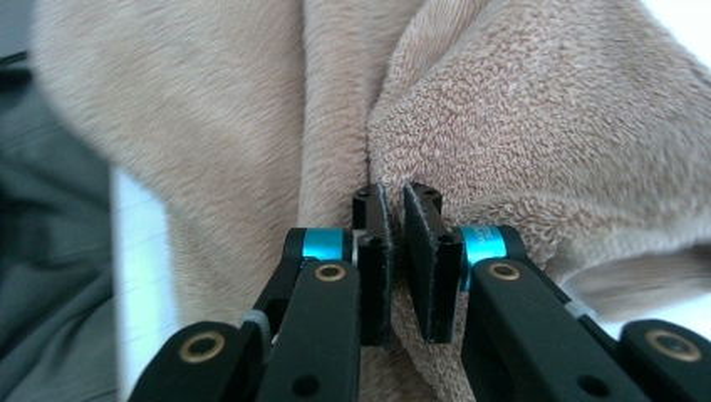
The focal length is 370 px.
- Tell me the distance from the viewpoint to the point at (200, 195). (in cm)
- About 14 centimetres.
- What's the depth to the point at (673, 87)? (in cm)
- About 12 centimetres.
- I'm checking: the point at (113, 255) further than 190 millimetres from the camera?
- Yes.
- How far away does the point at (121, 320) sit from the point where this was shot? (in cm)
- About 14 centimetres.
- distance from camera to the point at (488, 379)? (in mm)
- About 67 millimetres.
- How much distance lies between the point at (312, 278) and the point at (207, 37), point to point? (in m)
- About 0.15 metres.
